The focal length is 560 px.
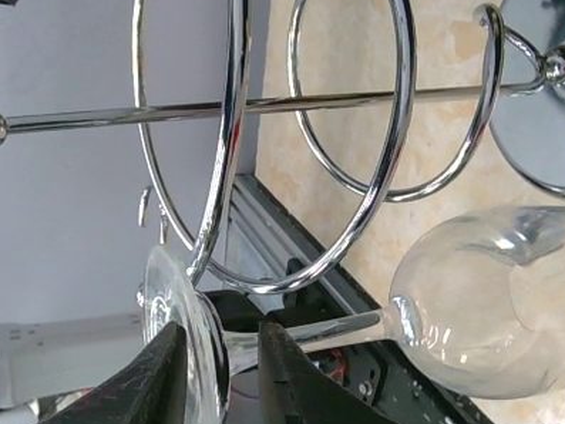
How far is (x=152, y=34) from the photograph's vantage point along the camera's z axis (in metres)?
0.689

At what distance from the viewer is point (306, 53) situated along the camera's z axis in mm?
600

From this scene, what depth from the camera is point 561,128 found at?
1.043 ft

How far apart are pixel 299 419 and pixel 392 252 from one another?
428mm

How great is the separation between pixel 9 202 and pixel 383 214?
0.485 metres

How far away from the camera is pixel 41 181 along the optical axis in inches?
27.90

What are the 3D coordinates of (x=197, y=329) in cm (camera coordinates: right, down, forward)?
(-2.1, 3.0, 13.7)

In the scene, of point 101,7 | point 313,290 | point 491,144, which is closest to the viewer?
point 491,144

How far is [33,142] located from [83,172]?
7.4 centimetres

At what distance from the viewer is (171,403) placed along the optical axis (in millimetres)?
107

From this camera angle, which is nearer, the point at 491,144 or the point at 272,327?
the point at 272,327

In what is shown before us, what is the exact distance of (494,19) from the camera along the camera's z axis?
23.2 cm

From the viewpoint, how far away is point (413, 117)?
1.502ft

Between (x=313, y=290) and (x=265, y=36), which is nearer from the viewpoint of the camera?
(x=313, y=290)

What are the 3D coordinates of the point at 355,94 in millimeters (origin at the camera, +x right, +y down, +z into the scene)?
(30, -48, 238)

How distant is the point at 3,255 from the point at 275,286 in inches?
25.32

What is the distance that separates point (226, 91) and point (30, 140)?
0.620m

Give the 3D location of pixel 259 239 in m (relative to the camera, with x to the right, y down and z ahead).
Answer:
(-0.032, 0.039, 0.763)

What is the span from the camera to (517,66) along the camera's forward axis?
0.330 metres

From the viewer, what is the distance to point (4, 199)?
0.698 metres

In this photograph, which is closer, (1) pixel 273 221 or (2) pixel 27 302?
(1) pixel 273 221

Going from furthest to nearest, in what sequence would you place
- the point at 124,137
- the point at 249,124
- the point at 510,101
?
the point at 249,124 → the point at 124,137 → the point at 510,101

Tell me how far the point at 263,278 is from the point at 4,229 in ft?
1.150
